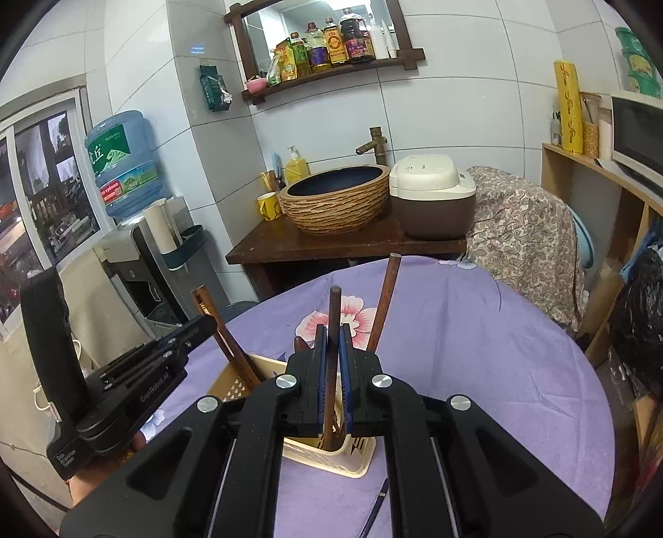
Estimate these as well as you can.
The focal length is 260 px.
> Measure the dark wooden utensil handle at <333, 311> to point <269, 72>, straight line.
roughly 42.0 inches
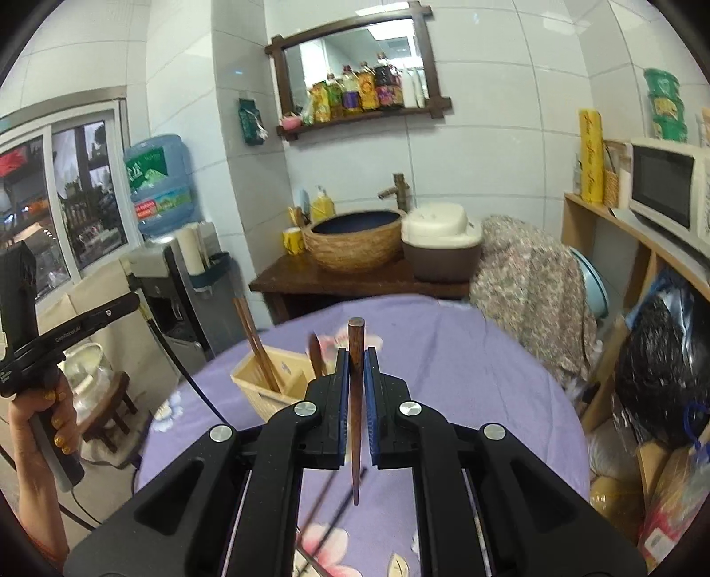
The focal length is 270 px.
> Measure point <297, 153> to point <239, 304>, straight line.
roughly 41.8 inches
